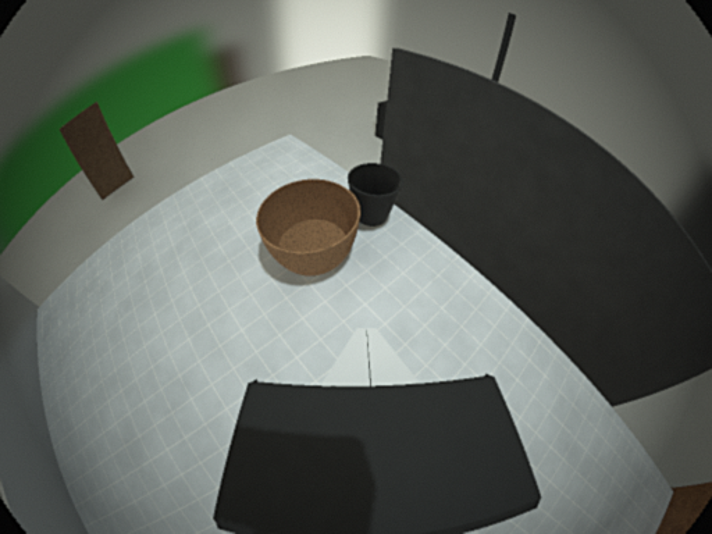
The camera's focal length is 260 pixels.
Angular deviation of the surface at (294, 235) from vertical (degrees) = 89
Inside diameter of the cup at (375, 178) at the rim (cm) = 7
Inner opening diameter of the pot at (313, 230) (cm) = 13
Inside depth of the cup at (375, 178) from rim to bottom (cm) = 7
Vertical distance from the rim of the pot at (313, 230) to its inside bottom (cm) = 7
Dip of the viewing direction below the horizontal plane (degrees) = 57
